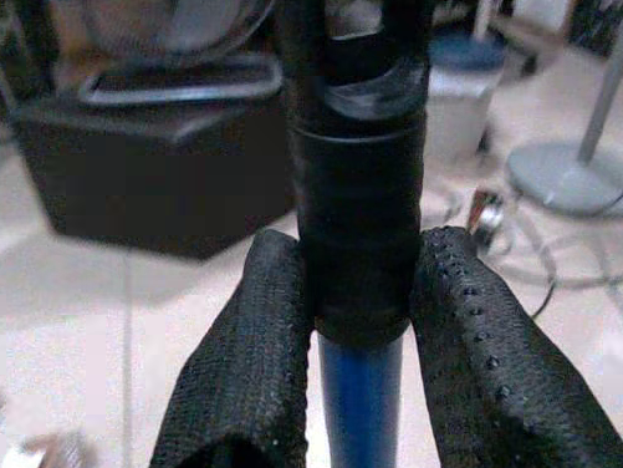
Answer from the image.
[INFO] the dustpan handle at pixel (358,415) observed depth: 116 millimeters.
[INFO] the surface at (336,425) observed depth: 122 millimeters.
[INFO] the surface at (220,32) or the surface at (394,42) in front: The surface at (394,42).
[INFO] viewer distance to the surface at (598,247): 1086 millimeters.
[INFO] distance from camera to the surface at (250,313): 70 millimeters.
[INFO] shallower of the surface at (343,406) and the surface at (310,319): The surface at (310,319).
[INFO] Euclidean distance the surface at (220,32) to the surface at (310,319): 950 millimeters.
